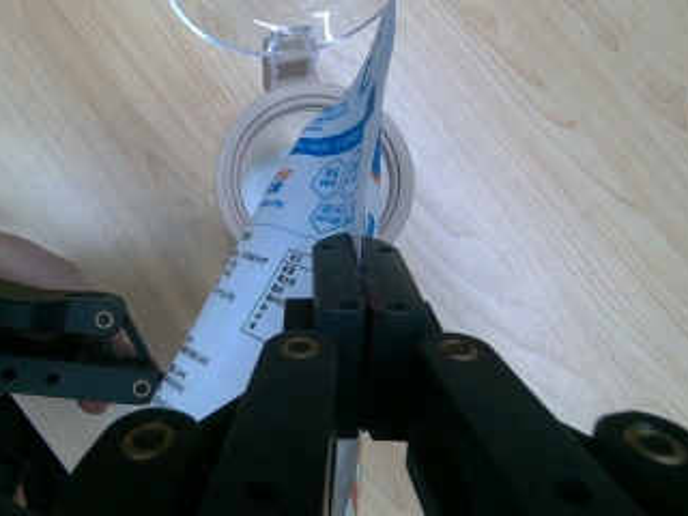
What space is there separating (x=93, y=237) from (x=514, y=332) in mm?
253

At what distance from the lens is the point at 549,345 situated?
29.0 cm

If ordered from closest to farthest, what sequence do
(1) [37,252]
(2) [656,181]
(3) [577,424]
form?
(1) [37,252], (3) [577,424], (2) [656,181]

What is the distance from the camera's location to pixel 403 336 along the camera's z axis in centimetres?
8.2

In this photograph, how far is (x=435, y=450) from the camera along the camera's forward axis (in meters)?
0.072

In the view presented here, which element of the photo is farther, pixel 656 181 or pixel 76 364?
pixel 656 181

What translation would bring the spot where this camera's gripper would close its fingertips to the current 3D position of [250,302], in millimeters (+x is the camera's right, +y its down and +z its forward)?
(-30, 5, 27)

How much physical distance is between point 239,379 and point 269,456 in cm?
8.4

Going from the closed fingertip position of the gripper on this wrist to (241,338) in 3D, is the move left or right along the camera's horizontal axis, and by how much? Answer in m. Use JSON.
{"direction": "left", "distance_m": 0.031}

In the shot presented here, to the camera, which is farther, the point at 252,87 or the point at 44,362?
the point at 252,87

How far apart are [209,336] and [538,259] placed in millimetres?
223

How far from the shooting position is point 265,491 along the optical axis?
0.049 metres

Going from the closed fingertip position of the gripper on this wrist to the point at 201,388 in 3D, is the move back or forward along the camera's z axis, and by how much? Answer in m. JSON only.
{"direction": "forward", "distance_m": 0.020}

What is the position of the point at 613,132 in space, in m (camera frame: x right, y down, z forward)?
(0.171, -0.080, 0.307)

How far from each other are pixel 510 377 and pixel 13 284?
5.12 inches

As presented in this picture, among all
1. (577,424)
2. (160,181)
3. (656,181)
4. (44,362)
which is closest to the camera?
(44,362)

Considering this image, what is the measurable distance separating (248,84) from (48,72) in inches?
4.56

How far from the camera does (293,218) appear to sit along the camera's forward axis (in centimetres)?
14.2

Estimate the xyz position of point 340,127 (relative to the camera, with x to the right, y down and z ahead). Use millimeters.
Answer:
(-1, -42, 152)

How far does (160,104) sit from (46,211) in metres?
0.089

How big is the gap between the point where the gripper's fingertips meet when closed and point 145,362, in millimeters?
69

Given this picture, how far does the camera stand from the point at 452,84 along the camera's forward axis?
0.294 metres

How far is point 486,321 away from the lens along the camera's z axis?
285mm

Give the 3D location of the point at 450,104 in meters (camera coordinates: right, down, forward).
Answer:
(0.065, -0.095, 0.292)

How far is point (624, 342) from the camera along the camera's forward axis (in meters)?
0.297

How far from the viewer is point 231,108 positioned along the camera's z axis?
0.894 feet

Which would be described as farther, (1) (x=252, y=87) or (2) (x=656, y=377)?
(2) (x=656, y=377)
